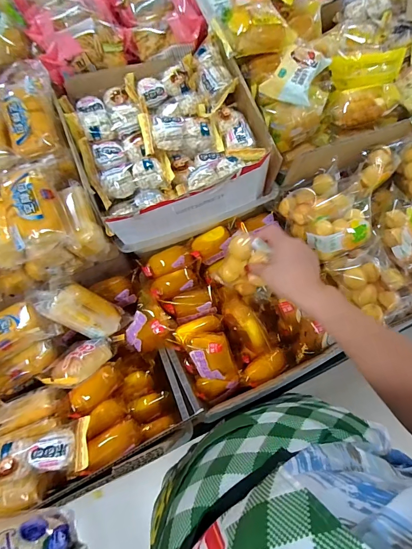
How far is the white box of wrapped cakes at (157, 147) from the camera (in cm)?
55.4
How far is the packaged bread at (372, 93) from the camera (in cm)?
55.5
